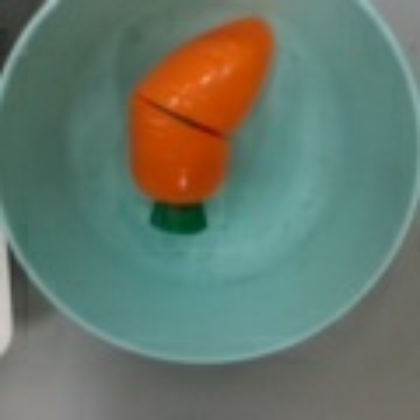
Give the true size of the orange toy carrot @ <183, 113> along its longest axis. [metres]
I'd guess 0.058 m.
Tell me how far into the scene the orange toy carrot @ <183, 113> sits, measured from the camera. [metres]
It's roughly 0.166 m from the lens.
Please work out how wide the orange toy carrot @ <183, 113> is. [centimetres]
Just about 3.3 cm.
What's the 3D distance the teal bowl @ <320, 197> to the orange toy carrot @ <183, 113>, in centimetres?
My estimate is 6.5 cm.
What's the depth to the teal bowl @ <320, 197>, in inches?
7.9 in from the camera.
